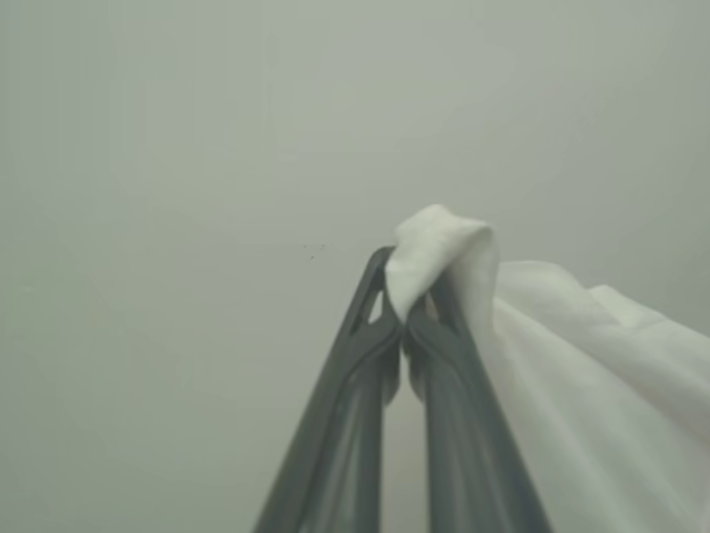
depth of the point at <263, 226>
Give it in inches. Tell me briefly.
About 18.2 inches.
depth of the point at <380, 43>
Give it in inches. Tell me briefly.
About 18.1 inches.
depth of the point at <624, 131>
Give it in inches. Tell me briefly.
About 18.4 inches.
depth of the point at <505, 50>
Give it in inches. Tell me briefly.
About 18.2 inches.
depth of the point at <196, 116>
Give it in inches. Tell me briefly.
About 17.9 inches.
depth of the point at <668, 24>
Give it in inches. Tell me briefly.
About 18.2 inches.
